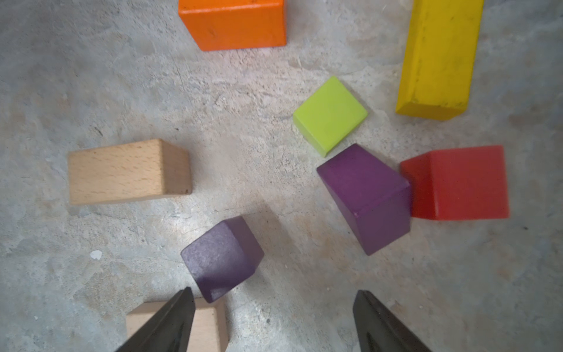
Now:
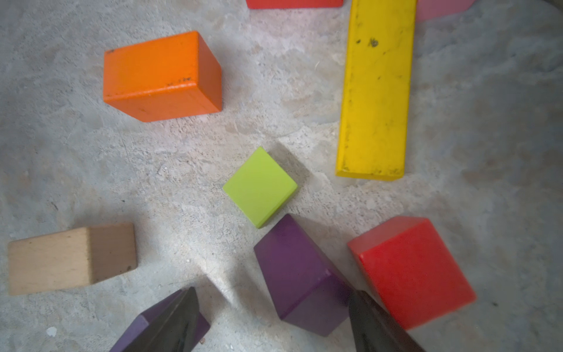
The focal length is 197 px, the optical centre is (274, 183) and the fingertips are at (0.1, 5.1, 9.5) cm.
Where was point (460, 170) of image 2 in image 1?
[508, 114]
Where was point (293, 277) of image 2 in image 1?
[368, 188]
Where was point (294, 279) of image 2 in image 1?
[368, 189]
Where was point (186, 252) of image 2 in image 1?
[244, 180]
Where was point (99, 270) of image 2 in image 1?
[168, 183]
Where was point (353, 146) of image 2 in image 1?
[423, 80]
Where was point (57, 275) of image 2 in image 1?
[126, 184]
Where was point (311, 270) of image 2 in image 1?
[387, 182]
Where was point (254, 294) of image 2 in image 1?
[311, 219]
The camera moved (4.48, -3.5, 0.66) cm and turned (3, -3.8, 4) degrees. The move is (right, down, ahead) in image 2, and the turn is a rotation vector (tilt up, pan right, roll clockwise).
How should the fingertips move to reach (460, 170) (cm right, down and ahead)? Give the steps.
Same point in image 1: (508, 114)
Lens distortion: small
With the camera's turn undone = (508, 114) rotated by (-3, 3.8, -4) degrees = (531, 102)
Shift in x = 531 - 460 = 71 px
Pixels from centre = 531 - 274 = 257 px
Depth = (focal length · move right - pixels from centre · move ahead) / shift = (197 · 4.48 - 257 · 0.66) / 71 = (882.56 - 169.62) / 71 = 712.94 / 71 = 10.0 cm
Right of the camera = (x - centre x) · depth / focal length = (460 - 274) · 10.0 / 197 = 9.4 cm
Down from the camera = (y - centre y) · depth / focal length = (170 - 183) · 10.0 / 197 = -0.7 cm
Offset = (right, down, depth) - fingertips = (9.4, -0.7, 10.0) - (0.1, 5.1, 9.5) = (9.3, -5.8, 0.5) cm
Would closing now pinch that exact spot? no
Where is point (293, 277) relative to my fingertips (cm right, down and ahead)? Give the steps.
Same point in image 1: (368, 188)
Lens distortion: small
With the camera's turn undone = (368, 188) rotated by (-3, 3.8, -4) degrees = (385, 191)
Shift in x = 385 - 293 = 92 px
Pixels from centre = 385 - 274 = 111 px
Depth = (focal length · move right - pixels from centre · move ahead) / shift = (197 · 4.48 - 111 · 0.66) / 92 = (882.56 - 73.26) / 92 = 809.3 / 92 = 8.8 cm
Right of the camera ≈ 0.9 cm
Down from the camera ≈ 3.9 cm
Offset = (right, down, depth) - fingertips = (0.9, 3.9, 8.8) - (0.1, 5.1, 9.5) = (0.8, -1.2, -0.7) cm
Would closing now pinch that exact spot? maybe
